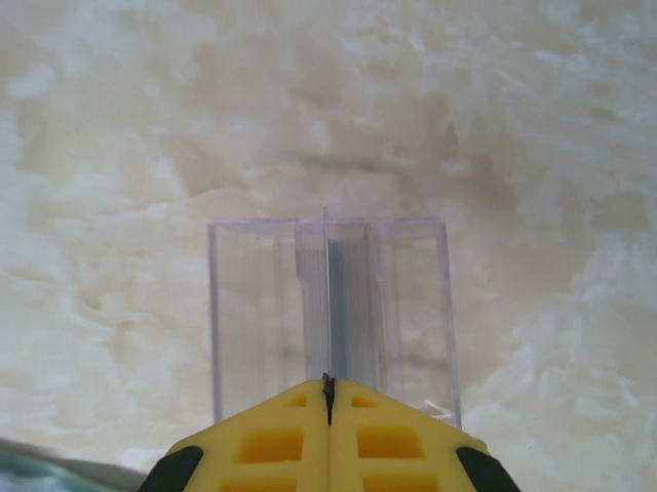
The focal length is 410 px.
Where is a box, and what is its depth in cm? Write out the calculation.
Location: (343, 297)
Edge pixels: (212, 324), (452, 318)
Apparent span = √((452 - 212)² + (324 - 318)²) = 240 px
Actual span ≈ 12.9 cm
Distance from the camera = focal length × actual span / apparent span = 410 × 12.9 / 240 = 22.0 cm
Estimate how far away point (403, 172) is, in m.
0.229
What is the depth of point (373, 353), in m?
0.216
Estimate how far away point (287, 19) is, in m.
0.232
